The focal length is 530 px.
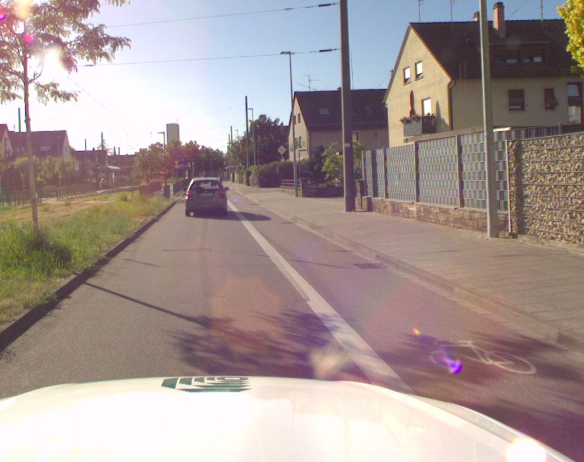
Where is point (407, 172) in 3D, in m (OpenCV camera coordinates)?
(3.19, -1.75, 16.28)

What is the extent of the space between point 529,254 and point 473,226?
3.34 meters

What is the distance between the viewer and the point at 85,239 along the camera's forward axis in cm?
1102

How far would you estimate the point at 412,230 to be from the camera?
1301 centimetres

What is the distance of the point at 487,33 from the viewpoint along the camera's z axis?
10.8 meters

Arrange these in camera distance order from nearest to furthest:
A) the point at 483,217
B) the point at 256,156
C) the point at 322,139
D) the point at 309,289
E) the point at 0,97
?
the point at 309,289 < the point at 0,97 < the point at 483,217 < the point at 322,139 < the point at 256,156

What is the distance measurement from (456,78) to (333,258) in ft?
83.0

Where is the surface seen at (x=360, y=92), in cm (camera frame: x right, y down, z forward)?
(739, -1587, 6231)

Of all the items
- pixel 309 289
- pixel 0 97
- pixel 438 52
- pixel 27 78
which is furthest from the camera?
pixel 438 52

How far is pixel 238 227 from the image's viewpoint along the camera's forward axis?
16144 millimetres

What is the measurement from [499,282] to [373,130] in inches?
2087

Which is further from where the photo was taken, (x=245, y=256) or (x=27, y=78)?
(x=245, y=256)

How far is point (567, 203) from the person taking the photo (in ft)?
31.6

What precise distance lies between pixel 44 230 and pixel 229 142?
6572 cm

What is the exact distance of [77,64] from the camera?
954 cm

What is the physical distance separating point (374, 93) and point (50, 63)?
56.5 metres

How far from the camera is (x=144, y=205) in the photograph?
20.5m

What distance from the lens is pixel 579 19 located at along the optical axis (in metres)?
9.23

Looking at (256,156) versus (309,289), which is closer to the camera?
(309,289)

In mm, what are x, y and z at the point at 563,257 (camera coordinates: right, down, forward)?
(3810, 325, 8625)

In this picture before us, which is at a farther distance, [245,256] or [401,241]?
[401,241]

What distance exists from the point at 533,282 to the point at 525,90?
99.3 feet

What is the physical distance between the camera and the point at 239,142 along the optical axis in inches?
2928
